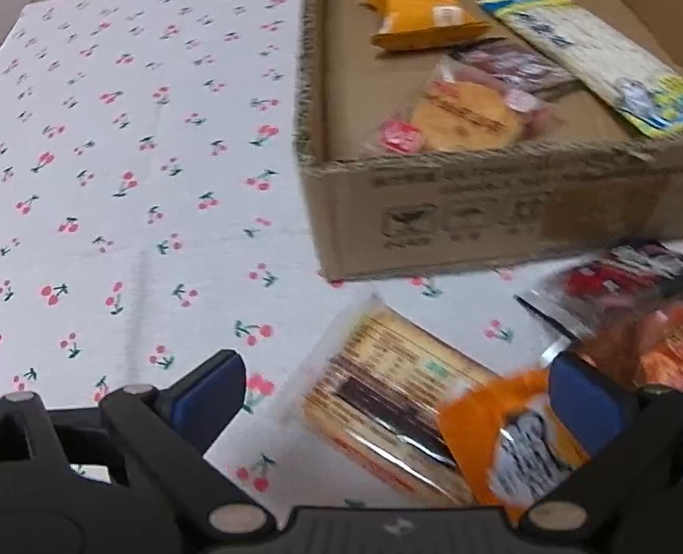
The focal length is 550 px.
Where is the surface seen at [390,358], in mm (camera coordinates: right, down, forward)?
(19, 32, 211)

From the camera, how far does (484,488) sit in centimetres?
17.8

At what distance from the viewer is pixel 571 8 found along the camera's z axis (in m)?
0.323

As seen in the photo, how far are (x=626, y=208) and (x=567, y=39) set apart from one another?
5.77 inches

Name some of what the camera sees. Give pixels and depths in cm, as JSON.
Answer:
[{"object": "long fish-print packet", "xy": [609, 61], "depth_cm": 28.2}, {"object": "orange packet", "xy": [514, 441], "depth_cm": 18.3}, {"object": "orange bag", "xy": [423, 14], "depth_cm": 29.4}, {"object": "tan striped packet", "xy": [390, 397], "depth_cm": 20.2}, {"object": "cherry-print cloth", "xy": [61, 178], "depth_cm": 29.9}, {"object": "cardboard box", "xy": [551, 207], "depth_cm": 21.1}]

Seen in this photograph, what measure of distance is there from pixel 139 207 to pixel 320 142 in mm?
115

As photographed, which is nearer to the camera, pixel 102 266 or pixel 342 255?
pixel 342 255

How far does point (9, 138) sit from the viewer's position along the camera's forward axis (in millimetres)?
324

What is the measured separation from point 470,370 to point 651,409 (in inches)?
4.77

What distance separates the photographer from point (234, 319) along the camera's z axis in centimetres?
24.4

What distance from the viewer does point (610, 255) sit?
0.764 feet

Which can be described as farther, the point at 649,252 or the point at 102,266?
the point at 102,266

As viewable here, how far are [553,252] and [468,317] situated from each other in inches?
2.03

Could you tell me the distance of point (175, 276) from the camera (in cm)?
25.8

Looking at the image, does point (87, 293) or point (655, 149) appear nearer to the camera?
point (655, 149)

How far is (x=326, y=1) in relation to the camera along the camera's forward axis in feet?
1.149

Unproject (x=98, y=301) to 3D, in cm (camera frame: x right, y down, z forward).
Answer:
(-12.1, 1.4, 25.3)

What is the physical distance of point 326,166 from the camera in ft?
0.608
